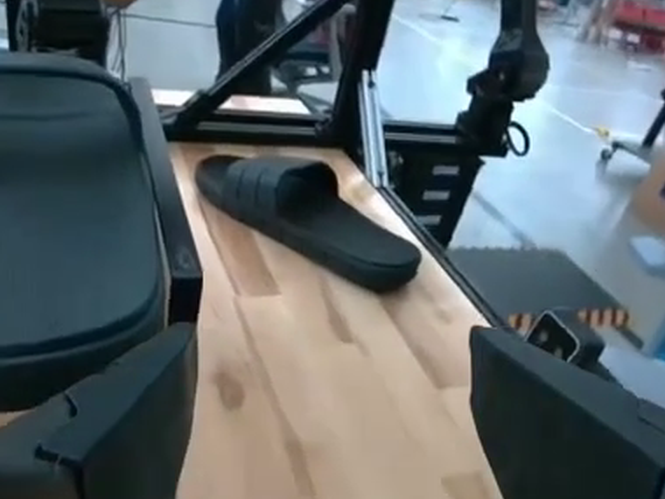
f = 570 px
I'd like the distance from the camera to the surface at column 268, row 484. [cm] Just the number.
33.9
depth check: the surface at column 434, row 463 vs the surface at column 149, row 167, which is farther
surface at column 434, row 463
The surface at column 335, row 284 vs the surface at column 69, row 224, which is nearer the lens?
surface at column 69, row 224
